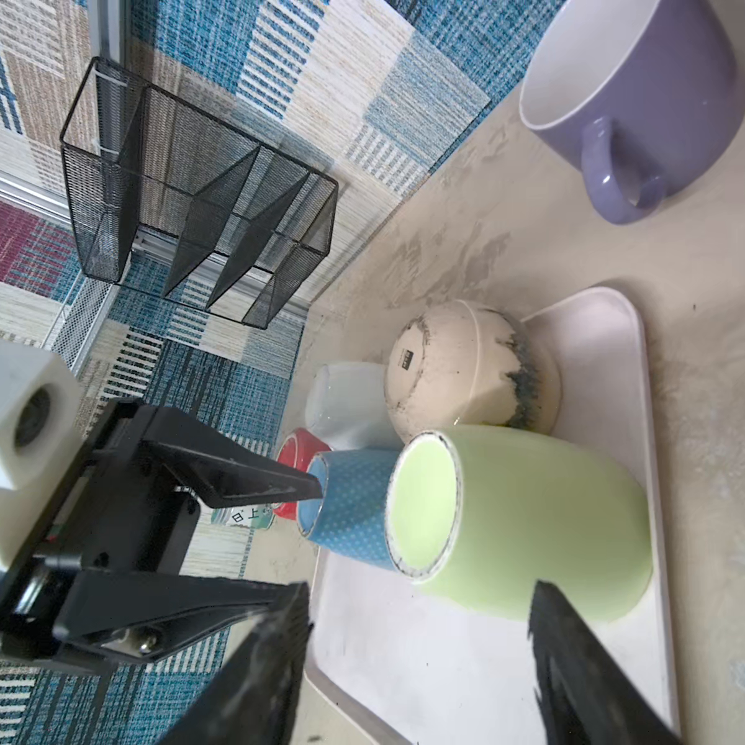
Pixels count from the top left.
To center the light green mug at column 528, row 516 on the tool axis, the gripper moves 4.3 cm to the right and 3.9 cm down.
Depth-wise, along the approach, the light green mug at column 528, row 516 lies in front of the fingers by 6.6 cm.
